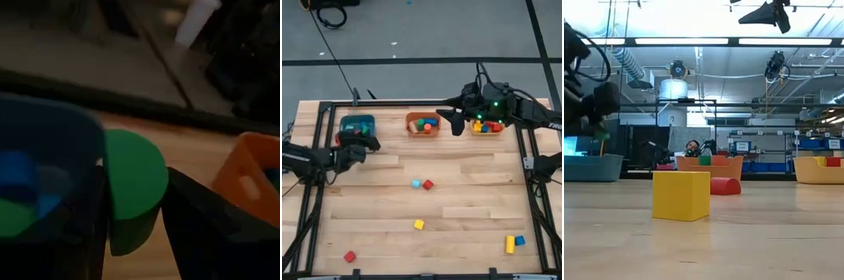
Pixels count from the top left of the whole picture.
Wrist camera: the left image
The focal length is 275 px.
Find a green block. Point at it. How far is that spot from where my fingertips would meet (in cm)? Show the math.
Where the fingertips would meet: at (136, 178), depth ≈ 11.0 cm
Green block: at (131, 185), depth ≈ 8.8 cm
Ahead = object depth − fingertip depth = 8.8 − 11.0 = -2.2 cm
Right of the fingertips ≈ -0.4 cm
Down from the fingertips ≈ -0.1 cm
Total distance = √(ahead² + right² + down²) = √((-2.2)² + (-0.4)² + (-0.1)²) = 2.2 cm
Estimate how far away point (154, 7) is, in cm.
405.9
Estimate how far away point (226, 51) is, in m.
2.897
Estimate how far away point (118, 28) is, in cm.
303.7
